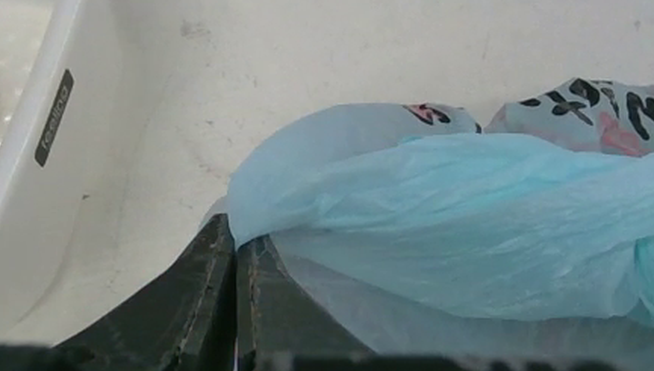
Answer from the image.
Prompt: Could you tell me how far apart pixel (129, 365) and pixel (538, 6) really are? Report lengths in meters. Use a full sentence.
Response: A straight line from pixel (129, 365) to pixel (538, 6) would be 0.416 m long.

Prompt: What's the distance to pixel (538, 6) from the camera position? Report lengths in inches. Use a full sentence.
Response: The depth of pixel (538, 6) is 16.9 in.

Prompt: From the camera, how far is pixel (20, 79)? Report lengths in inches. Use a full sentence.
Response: In this image, the depth of pixel (20, 79) is roughly 15.6 in.

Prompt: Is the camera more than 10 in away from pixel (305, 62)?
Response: Yes

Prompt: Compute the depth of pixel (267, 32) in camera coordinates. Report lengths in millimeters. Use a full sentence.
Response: Pixel (267, 32) is at a depth of 417 mm.

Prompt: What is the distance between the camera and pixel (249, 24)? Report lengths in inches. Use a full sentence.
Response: From the viewpoint of this photo, pixel (249, 24) is 16.5 in away.

